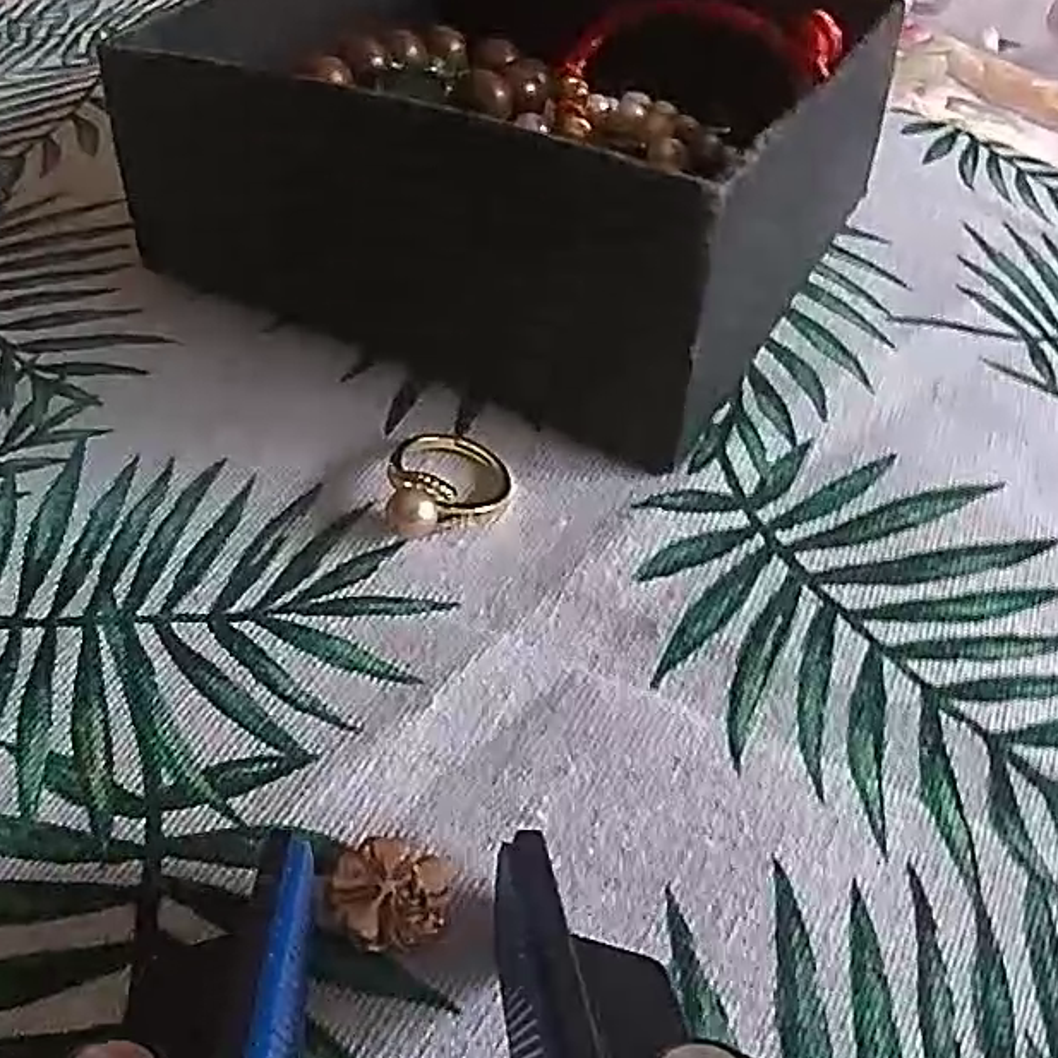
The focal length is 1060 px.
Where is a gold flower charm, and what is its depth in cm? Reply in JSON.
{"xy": [386, 887], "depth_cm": 12.9}
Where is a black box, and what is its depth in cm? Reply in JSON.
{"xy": [595, 290], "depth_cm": 15.8}
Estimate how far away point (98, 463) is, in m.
0.187
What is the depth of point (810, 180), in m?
0.174
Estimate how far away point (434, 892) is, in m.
0.130
